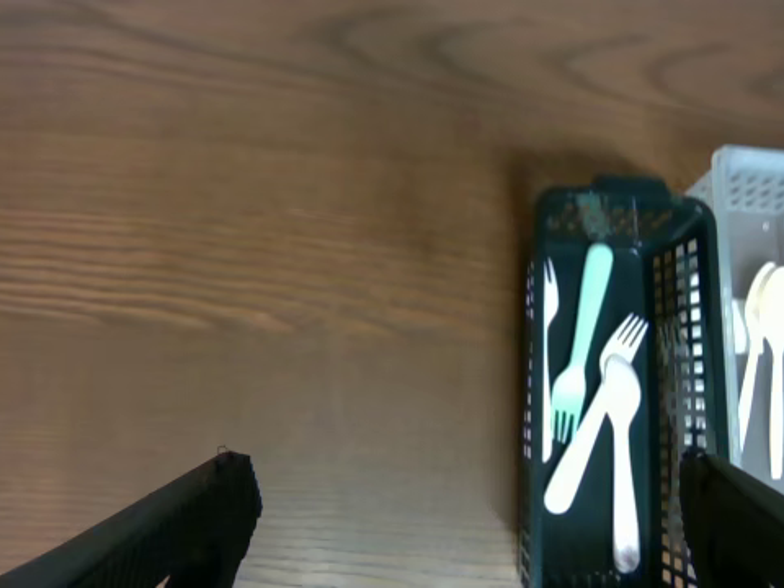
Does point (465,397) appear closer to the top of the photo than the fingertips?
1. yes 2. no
1

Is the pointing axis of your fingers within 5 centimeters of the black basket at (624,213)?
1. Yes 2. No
2

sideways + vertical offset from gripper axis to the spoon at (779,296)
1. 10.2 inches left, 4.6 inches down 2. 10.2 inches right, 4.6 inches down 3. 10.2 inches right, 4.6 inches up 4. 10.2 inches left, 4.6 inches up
2

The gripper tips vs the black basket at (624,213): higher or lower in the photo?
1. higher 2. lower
2

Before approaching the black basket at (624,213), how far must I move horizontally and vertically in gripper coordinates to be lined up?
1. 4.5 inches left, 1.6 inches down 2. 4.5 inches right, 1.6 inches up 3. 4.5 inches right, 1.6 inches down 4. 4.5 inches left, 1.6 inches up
3

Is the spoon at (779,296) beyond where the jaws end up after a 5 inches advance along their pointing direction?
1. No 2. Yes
2

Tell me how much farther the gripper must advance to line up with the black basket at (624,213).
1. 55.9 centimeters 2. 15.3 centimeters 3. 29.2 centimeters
3

